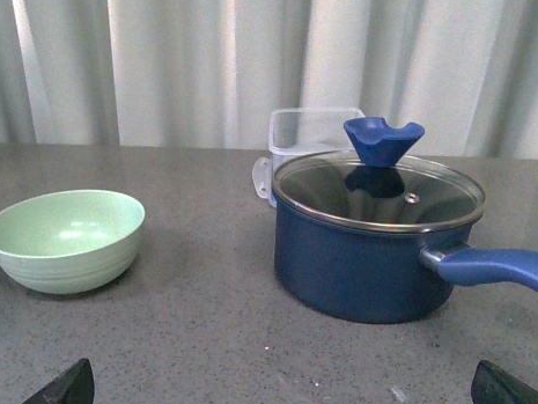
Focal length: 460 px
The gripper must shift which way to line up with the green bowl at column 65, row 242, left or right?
left

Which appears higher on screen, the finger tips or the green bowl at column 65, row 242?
the green bowl at column 65, row 242

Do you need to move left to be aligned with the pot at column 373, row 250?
no

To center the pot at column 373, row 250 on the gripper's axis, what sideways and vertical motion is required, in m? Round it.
0.09 m right and 0.08 m down

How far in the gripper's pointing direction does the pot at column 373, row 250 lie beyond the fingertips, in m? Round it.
around 0.21 m

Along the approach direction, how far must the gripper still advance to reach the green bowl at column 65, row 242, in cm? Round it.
around 33 cm

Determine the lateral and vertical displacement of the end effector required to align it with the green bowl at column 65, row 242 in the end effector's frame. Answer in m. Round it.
0.18 m left and 0.14 m down

